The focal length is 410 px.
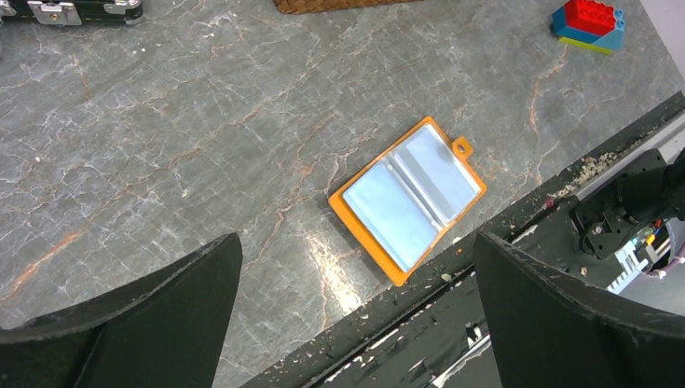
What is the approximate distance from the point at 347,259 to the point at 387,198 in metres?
0.069

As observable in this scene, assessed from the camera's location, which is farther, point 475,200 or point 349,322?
point 475,200

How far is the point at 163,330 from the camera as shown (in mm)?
92

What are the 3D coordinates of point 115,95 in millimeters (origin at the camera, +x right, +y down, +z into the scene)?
(-188, -81, 341)

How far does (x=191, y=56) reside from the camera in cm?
36.8

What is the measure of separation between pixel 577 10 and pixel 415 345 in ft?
1.466

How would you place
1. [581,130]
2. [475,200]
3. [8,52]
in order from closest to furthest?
[8,52]
[475,200]
[581,130]

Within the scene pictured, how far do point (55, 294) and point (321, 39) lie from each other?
1.041 ft

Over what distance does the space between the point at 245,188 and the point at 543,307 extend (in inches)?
11.79

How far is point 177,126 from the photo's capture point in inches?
13.86

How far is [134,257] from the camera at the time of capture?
322 mm

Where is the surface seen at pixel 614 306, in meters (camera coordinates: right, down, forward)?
(0.055, 0.023, 0.078)

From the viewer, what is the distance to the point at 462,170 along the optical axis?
42.4cm

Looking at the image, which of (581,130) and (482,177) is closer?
(482,177)

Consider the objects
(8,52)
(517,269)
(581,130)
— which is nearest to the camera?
(517,269)

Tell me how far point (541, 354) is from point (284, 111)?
1.085ft

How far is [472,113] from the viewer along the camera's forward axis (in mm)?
455

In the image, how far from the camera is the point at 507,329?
11.4 centimetres

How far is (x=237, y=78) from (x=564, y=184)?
1.319 feet

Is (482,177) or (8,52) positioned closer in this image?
(8,52)

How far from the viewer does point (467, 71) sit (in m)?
0.466

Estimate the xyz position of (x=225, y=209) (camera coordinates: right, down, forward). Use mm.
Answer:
(-100, 13, 350)

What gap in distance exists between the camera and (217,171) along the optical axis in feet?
1.163
